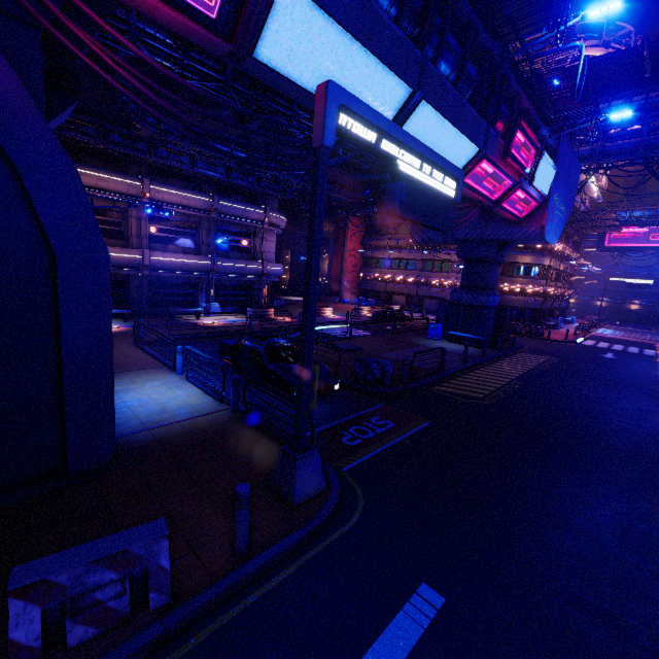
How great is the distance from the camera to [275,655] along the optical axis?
3.83m

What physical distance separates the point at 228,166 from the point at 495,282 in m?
21.3

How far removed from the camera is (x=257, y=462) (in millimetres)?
7230

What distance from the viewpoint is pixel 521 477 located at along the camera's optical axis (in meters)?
7.89

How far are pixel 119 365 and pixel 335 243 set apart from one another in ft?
127

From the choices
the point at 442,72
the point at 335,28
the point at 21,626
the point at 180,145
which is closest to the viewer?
the point at 21,626

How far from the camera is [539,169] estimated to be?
1686 cm

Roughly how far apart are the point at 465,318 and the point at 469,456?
675 inches

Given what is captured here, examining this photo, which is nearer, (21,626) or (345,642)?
(21,626)

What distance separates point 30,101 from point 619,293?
87.2 m

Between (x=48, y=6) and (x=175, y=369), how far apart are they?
1052 centimetres

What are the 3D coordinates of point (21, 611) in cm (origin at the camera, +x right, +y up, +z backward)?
(-312, -285, -334)

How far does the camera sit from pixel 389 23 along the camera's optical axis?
789 cm

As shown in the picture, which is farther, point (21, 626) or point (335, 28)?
point (335, 28)

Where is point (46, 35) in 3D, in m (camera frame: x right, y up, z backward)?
(-5.78, 6.02, -6.74)

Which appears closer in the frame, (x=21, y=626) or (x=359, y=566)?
(x=21, y=626)

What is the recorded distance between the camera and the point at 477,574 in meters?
5.14

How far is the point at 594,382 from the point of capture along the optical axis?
17031 mm

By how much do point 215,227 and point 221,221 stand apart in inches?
26.3

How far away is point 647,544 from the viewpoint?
19.9 feet

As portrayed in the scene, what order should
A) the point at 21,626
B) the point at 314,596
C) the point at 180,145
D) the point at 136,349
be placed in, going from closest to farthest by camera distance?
the point at 21,626, the point at 314,596, the point at 136,349, the point at 180,145

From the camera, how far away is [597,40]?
26.4 metres

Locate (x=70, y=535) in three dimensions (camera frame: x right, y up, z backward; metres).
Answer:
(-3.91, -3.12, -4.97)
